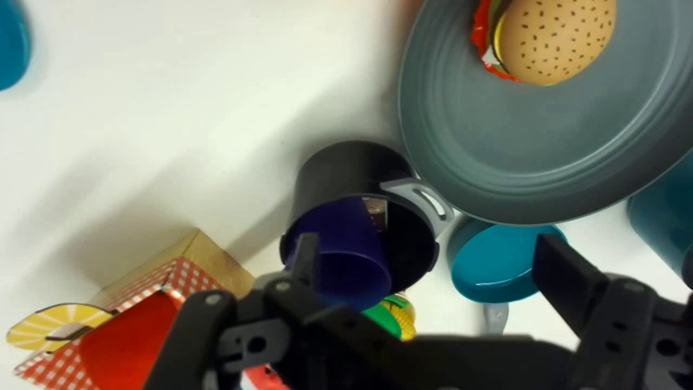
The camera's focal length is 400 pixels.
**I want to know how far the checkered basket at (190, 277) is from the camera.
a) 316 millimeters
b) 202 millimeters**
a

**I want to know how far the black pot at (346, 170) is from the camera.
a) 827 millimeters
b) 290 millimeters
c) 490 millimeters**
b

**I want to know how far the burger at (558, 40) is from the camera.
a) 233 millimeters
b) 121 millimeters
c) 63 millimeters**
a

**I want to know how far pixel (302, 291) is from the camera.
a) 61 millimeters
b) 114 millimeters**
b

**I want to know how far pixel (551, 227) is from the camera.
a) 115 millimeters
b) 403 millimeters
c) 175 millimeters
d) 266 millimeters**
b

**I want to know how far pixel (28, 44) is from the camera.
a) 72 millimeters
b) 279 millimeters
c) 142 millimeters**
b

